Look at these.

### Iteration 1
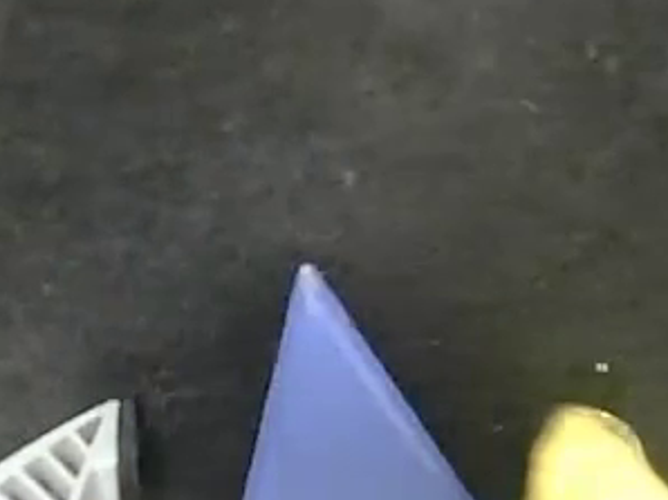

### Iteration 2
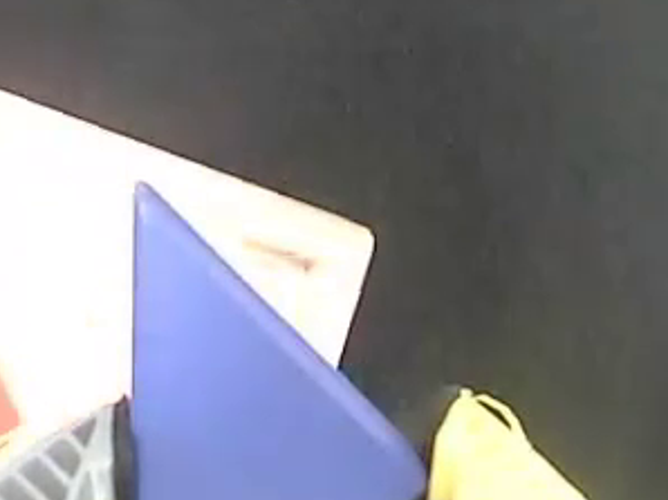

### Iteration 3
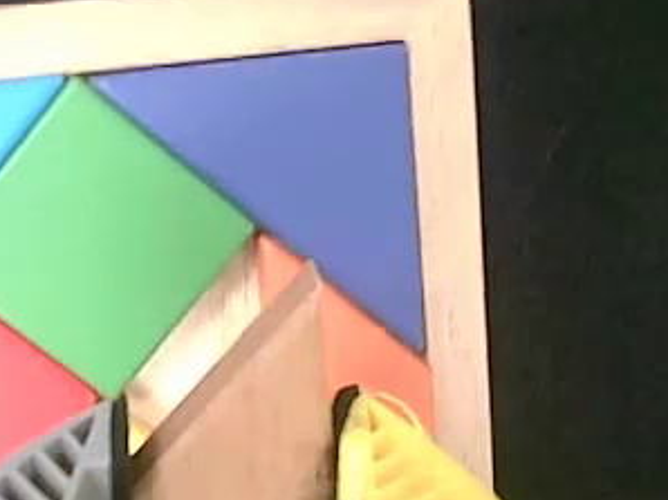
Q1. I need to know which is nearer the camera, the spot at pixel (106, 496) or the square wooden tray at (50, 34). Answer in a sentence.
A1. The nearer to the camera, of the spot at pixel (106, 496) and the square wooden tray at (50, 34), is the spot at pixel (106, 496).

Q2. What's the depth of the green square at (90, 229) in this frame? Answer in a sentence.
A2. The z-distance from the camera to the green square at (90, 229) is 15.3 centimetres.

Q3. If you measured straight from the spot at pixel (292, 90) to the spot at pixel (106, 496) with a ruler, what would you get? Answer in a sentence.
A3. The vector from the spot at pixel (292, 90) to the spot at pixel (106, 496) has a length of 7.0 centimetres.

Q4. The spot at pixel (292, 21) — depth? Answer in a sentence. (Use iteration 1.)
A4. The photo places the spot at pixel (292, 21) at a depth of 10.1 centimetres.

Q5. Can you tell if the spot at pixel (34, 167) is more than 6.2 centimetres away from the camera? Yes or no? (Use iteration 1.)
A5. yes

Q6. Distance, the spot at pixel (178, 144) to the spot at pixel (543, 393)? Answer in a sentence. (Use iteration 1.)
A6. The segment joining the spot at pixel (178, 144) and the spot at pixel (543, 393) has a length of 4.9 centimetres.

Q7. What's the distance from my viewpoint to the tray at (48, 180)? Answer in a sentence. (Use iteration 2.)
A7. The camera sees the tray at (48, 180) at a depth of 19.9 centimetres.

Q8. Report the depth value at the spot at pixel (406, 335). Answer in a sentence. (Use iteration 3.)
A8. In camera coordinates, the spot at pixel (406, 335) has a depth of 16.7 centimetres.

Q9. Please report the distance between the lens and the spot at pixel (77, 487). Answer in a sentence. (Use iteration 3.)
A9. The spot at pixel (77, 487) is at a depth of 10.8 centimetres.

